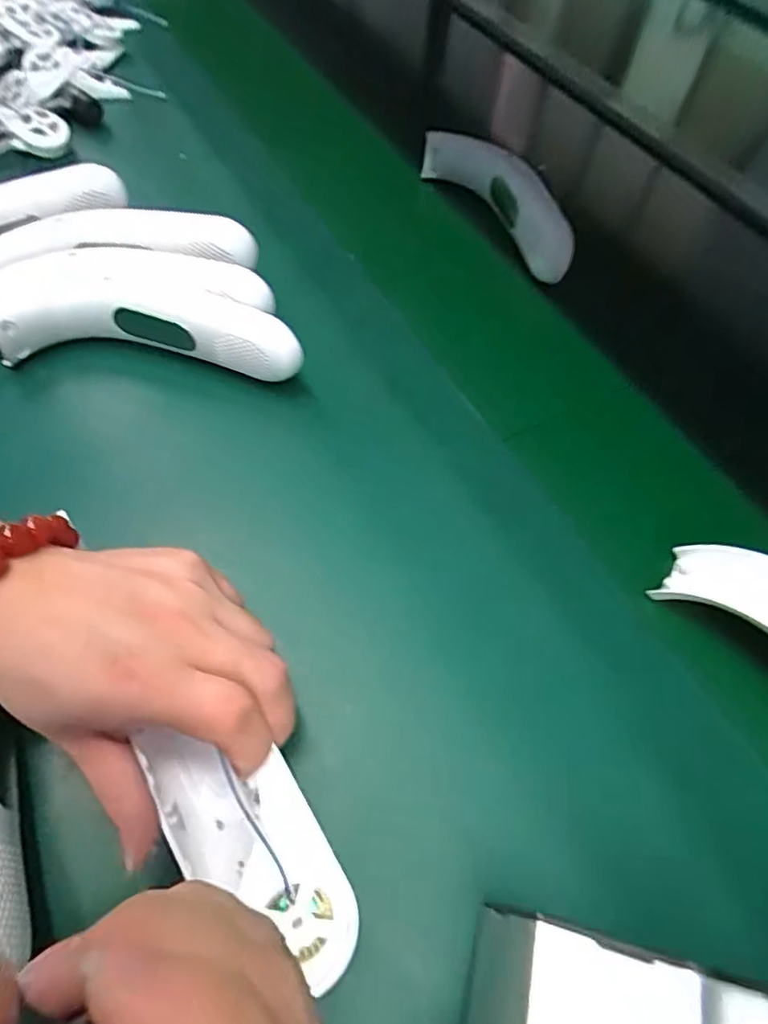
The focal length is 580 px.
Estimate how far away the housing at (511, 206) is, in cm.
52.4
